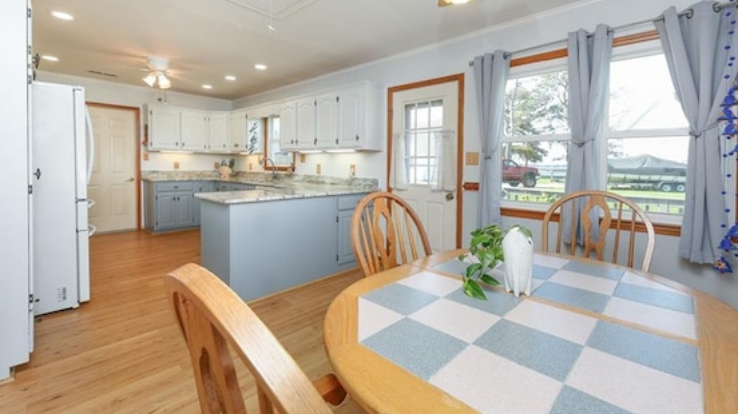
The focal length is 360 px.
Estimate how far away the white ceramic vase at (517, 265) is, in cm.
114.5
